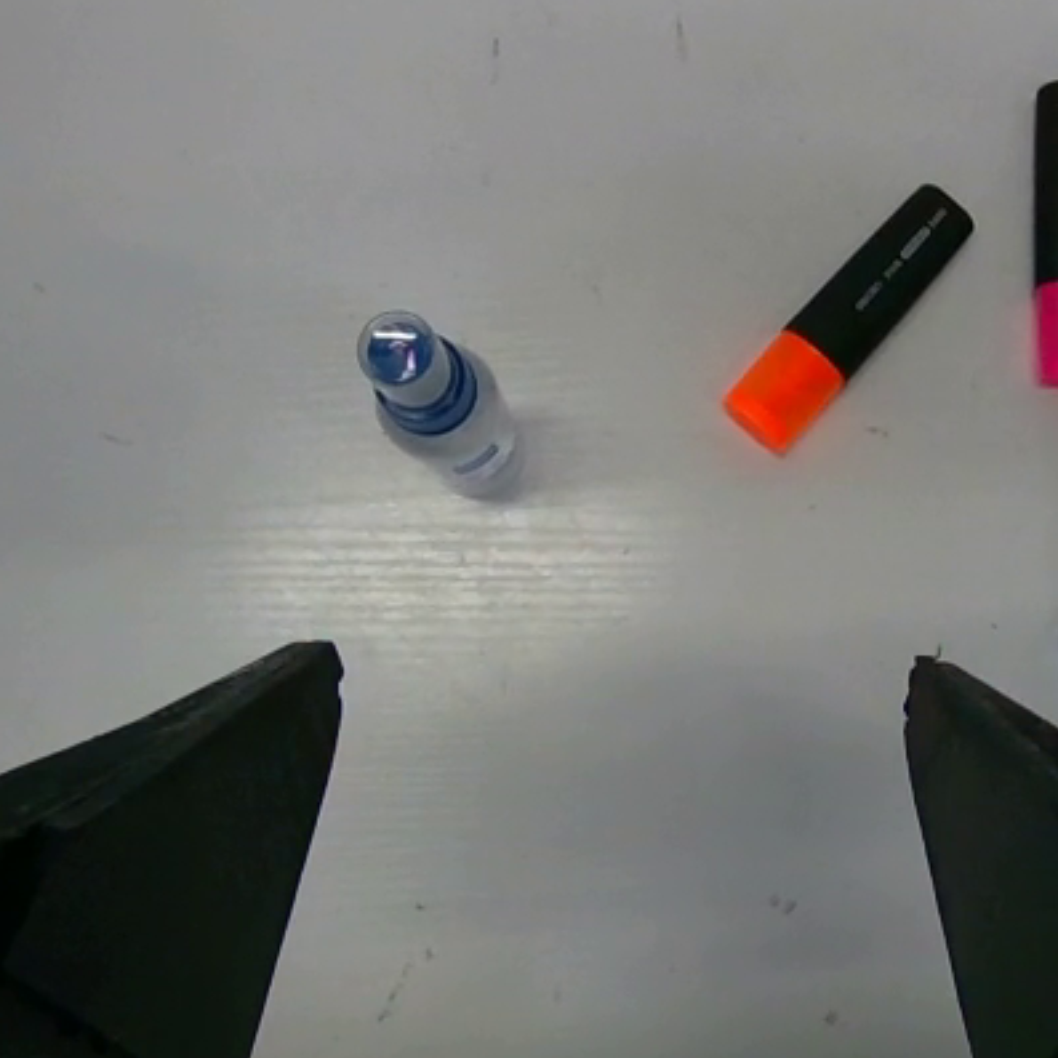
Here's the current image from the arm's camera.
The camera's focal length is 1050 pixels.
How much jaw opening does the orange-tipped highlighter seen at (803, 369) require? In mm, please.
26 mm

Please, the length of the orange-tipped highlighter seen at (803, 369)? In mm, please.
105 mm

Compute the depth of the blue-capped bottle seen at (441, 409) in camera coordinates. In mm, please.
243 mm

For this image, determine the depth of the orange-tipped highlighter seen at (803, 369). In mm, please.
339 mm

